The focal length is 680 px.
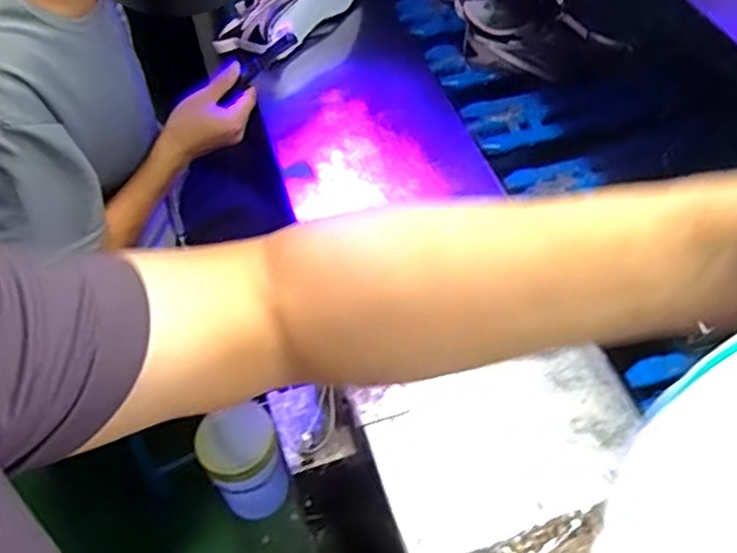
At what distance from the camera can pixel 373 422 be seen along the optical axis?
613 millimetres

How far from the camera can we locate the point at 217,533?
4.007 feet

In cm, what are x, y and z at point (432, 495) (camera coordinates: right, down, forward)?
(5.4, 18.1, 57.9)

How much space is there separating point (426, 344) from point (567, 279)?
74mm

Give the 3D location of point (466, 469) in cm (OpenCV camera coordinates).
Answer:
(8.4, 16.3, 59.1)

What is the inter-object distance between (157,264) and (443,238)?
0.438 ft

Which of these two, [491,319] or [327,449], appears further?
[327,449]

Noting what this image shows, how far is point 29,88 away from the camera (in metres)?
0.568

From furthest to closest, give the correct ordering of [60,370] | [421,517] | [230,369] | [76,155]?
[76,155] → [421,517] → [230,369] → [60,370]

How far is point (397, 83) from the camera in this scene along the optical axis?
881 millimetres

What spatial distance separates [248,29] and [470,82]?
1.025ft

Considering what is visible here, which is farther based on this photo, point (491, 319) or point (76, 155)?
point (76, 155)

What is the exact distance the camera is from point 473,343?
12.50 inches

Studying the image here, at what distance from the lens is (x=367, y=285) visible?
0.312 metres

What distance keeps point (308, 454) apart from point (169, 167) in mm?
350

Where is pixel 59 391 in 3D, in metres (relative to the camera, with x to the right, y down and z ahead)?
(-0.114, 0.042, 0.256)

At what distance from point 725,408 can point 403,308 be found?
135mm

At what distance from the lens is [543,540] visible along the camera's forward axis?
536 mm

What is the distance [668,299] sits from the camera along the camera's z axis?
0.276 m

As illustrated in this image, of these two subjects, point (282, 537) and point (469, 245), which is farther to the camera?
point (282, 537)

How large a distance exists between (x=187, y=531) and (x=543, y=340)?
1058mm

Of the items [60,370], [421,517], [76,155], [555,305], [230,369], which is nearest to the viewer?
[60,370]

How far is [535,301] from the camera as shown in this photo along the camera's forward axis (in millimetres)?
296
